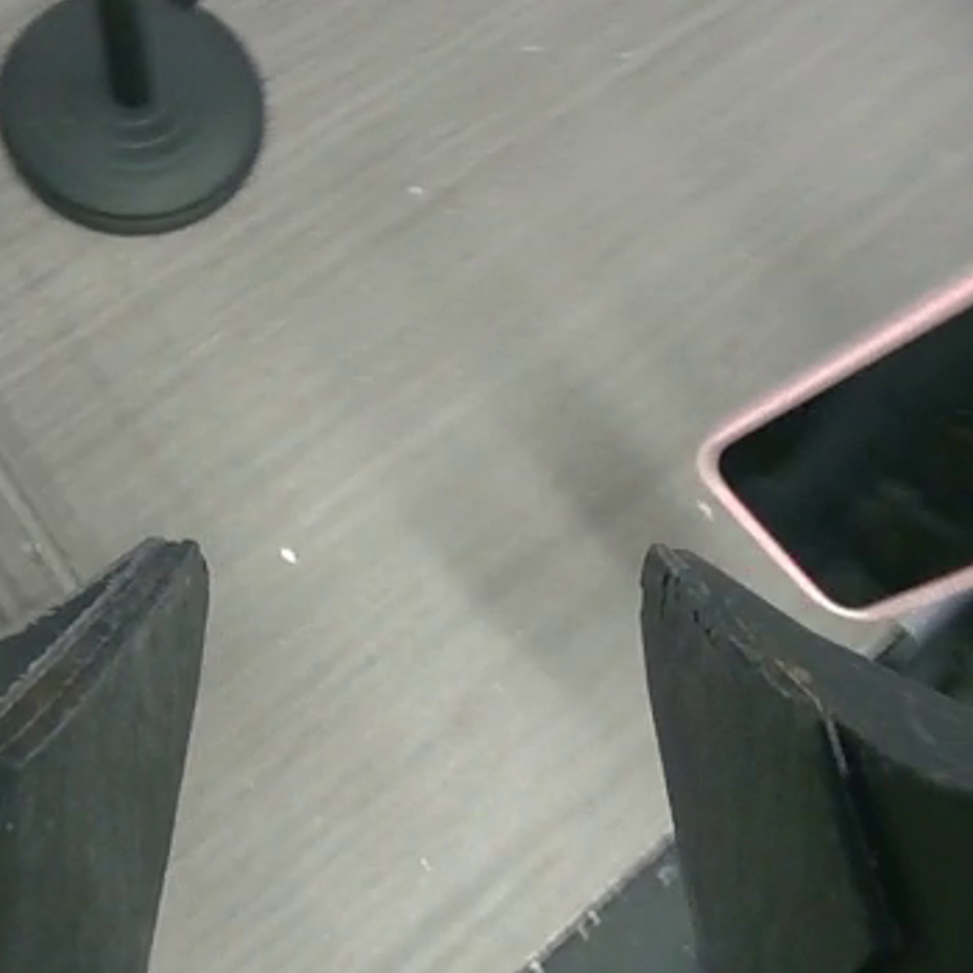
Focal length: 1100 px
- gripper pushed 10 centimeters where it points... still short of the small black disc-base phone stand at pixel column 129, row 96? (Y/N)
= Y.
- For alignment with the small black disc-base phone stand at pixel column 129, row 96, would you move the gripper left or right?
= left
